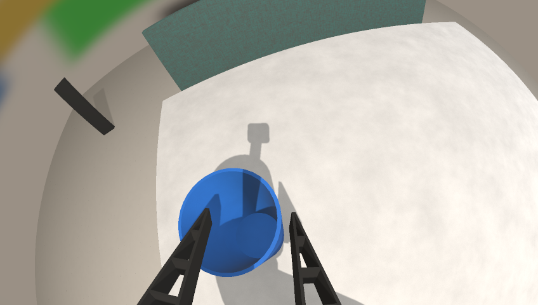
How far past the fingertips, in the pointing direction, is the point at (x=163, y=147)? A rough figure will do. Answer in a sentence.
Looking down the gripper's axis, the fingertips are behind the point at (x=163, y=147) by 20 centimeters.
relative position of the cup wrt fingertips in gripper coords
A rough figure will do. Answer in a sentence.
To bring the fingertips to the cup, the gripper must move 3 centimeters left, 6 centimeters down and 6 centimeters forward.
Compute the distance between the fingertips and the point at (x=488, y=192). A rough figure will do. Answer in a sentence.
Right now, the point at (x=488, y=192) is 34 centimeters from the gripper tips.
